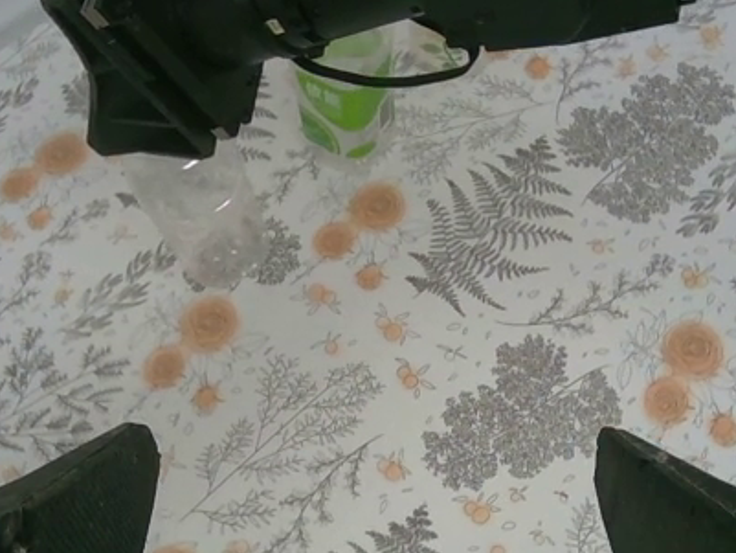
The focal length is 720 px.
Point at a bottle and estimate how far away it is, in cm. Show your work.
Pixel: (202, 208)
Edge pixels: (159, 228), (253, 192)
Span in pixels = sqrt((253 - 159)**2 + (228 - 192)**2) = 101 px
Real span ~ 6.4 cm
Depth = focal length * real span / span in pixels = 720 * 6.4 / 101 = 45.6 cm
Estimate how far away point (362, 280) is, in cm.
50.5
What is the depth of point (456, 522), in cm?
44.3
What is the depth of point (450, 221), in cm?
51.7
